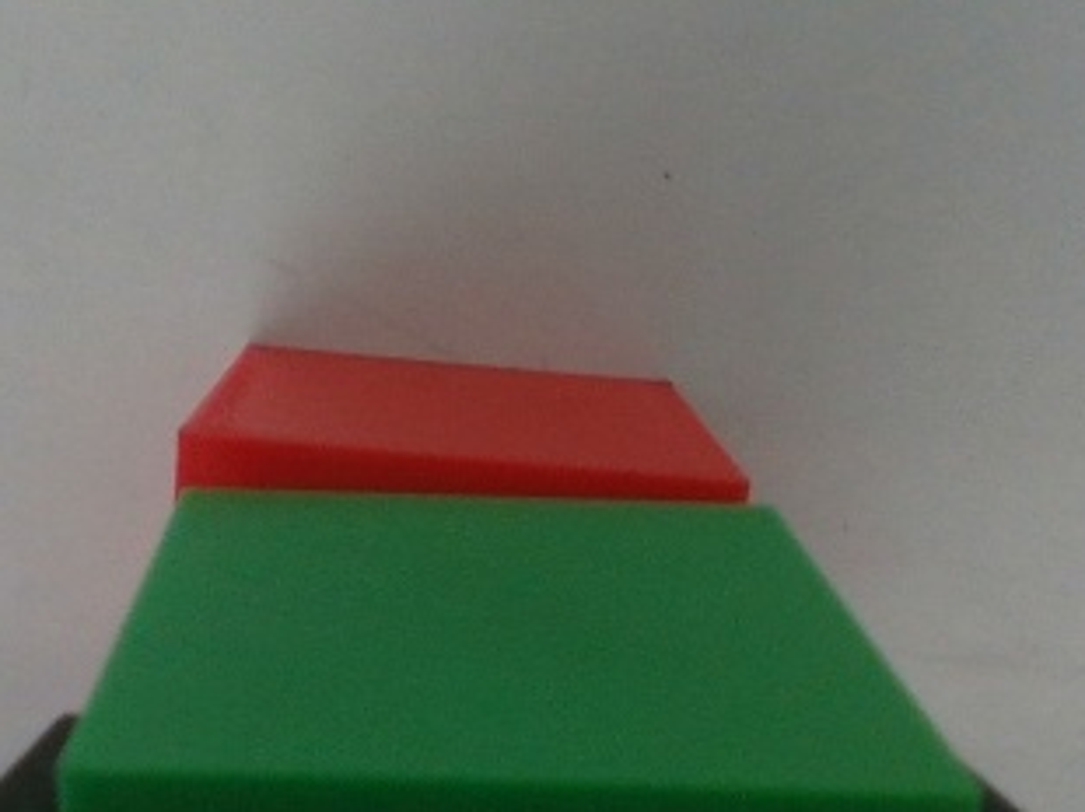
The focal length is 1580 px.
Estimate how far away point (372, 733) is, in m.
0.095
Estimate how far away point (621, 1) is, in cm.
17.4
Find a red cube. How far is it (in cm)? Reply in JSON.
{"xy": [460, 432], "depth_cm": 15.3}
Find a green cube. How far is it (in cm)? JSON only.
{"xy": [512, 764], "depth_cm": 9.2}
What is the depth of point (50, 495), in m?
0.187
